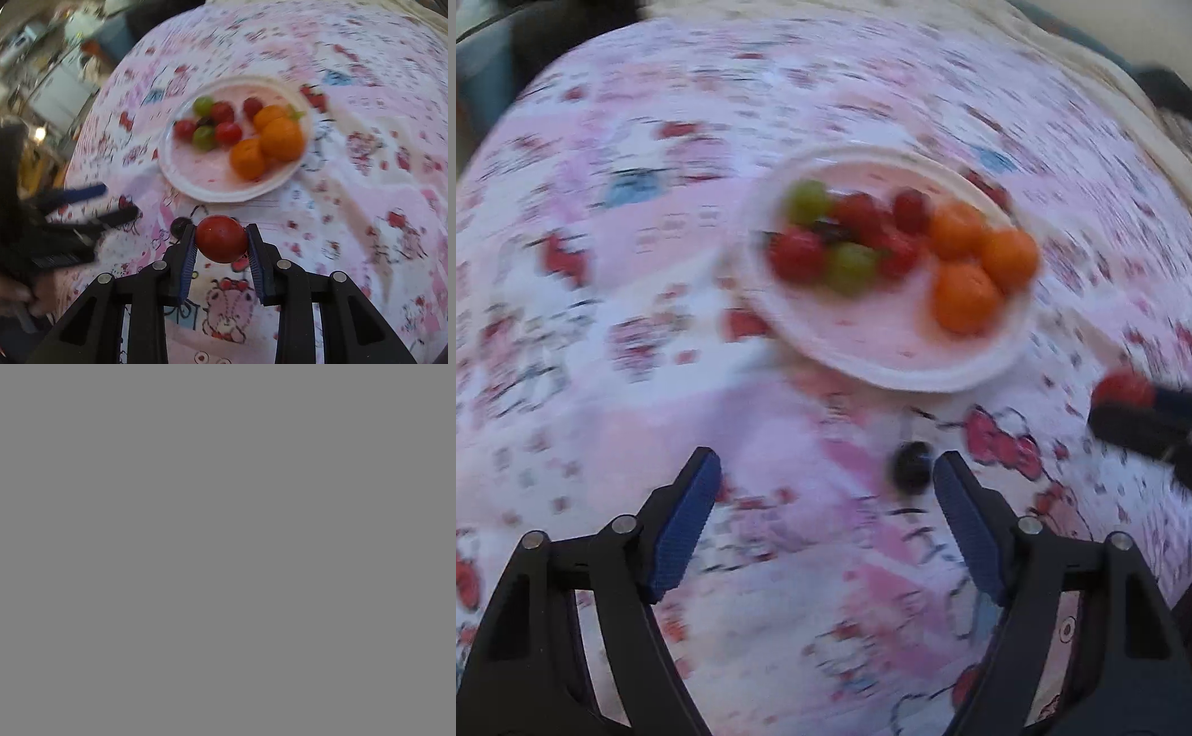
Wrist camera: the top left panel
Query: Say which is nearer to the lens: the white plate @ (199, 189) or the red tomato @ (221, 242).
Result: the red tomato
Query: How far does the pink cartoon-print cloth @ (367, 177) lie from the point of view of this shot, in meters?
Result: ~0.157 m
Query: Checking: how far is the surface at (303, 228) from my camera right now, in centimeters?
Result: ~16.6 cm
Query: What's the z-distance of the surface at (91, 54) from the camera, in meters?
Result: ~0.358 m
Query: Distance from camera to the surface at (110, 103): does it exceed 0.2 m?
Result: yes
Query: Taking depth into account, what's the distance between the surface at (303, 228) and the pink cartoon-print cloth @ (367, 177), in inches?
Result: ~3.5 in
